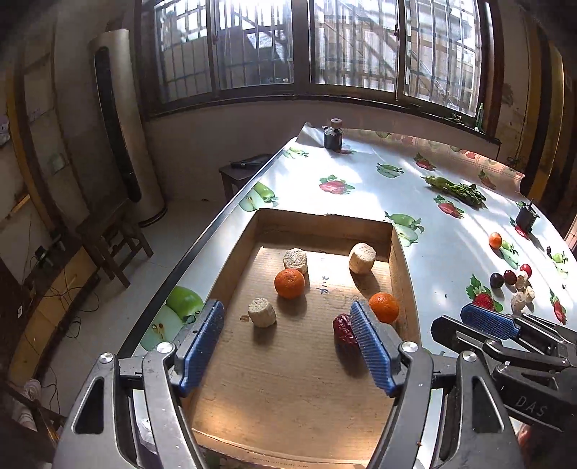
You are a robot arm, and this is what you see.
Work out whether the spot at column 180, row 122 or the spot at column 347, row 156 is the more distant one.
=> the spot at column 180, row 122
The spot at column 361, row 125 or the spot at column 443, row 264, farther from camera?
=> the spot at column 361, row 125
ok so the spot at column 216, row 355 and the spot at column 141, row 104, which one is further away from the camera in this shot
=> the spot at column 141, row 104
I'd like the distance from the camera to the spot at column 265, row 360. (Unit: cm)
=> about 19.6 cm
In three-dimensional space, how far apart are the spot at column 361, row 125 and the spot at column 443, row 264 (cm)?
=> about 114.6 cm
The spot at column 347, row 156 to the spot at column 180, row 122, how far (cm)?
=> about 143.5 cm
